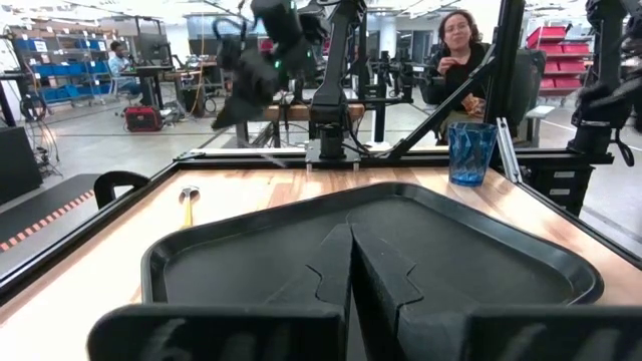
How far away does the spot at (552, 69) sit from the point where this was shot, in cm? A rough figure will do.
583 cm
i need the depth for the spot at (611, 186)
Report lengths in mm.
2811 mm
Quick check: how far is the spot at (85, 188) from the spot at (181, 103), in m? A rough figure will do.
2.72 m
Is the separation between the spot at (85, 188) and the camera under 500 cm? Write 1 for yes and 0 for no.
1
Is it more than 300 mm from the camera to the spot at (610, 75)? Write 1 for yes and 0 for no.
1
